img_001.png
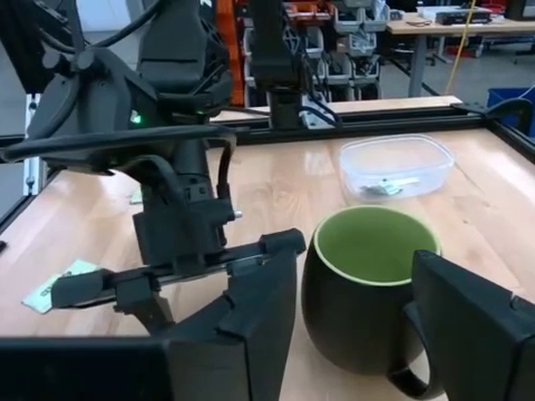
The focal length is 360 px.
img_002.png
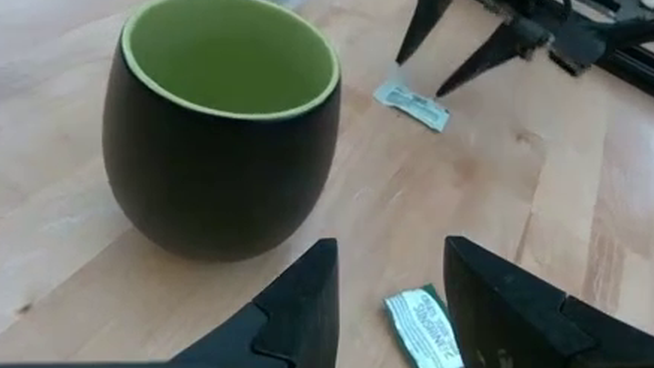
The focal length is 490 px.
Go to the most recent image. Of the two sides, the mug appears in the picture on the left.
